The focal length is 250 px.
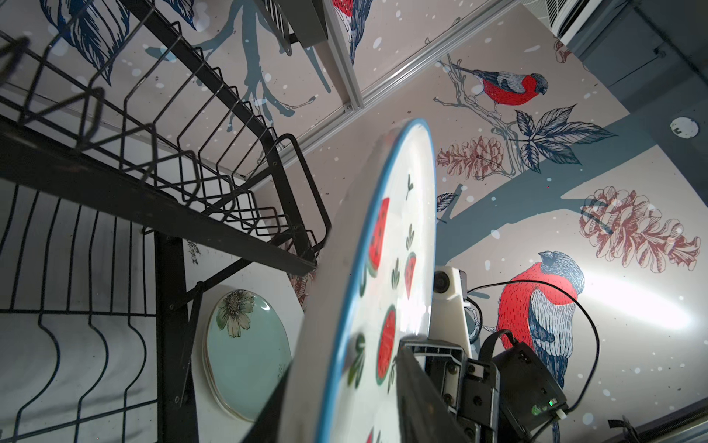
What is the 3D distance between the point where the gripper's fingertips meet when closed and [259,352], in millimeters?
431

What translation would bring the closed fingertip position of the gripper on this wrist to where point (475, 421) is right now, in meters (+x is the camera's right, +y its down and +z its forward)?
(0.096, 0.098, 0.099)

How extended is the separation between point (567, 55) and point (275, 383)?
97.6 centimetres

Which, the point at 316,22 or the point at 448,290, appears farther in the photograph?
the point at 316,22

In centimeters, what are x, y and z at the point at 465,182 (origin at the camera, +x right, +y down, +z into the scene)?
(30.4, -8.5, 66.8)

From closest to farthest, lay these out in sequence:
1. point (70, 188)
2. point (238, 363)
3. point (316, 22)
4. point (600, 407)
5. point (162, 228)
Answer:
point (70, 188) → point (162, 228) → point (316, 22) → point (238, 363) → point (600, 407)

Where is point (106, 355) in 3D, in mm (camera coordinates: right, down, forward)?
(-250, 133, 252)

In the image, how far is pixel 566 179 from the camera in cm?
60.8

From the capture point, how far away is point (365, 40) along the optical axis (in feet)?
1.955

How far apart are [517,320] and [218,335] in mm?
658

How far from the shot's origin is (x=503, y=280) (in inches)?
24.59

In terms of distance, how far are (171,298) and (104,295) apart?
0.207 ft

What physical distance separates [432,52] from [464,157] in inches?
11.95

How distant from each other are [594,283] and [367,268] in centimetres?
75.8

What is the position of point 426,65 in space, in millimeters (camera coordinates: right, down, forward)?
(220, -414, 735)

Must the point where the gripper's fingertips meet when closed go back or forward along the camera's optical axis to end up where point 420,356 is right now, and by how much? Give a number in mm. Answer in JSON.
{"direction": "forward", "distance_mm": 94}

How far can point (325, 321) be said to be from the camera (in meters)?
0.064

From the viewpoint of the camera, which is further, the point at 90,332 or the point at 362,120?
the point at 362,120

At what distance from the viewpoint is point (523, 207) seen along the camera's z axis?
0.627m

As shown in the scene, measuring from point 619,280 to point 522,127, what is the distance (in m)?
0.401

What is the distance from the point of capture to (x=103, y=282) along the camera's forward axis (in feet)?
0.937

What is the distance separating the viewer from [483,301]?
63.3 centimetres

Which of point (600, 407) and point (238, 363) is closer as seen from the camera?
point (238, 363)

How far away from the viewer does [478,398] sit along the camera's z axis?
0.672 ft

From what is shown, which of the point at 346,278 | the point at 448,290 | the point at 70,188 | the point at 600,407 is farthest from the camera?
the point at 600,407

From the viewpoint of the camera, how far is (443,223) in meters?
0.673

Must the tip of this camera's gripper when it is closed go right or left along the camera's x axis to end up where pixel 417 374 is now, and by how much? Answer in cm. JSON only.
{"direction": "right", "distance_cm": 2.1}
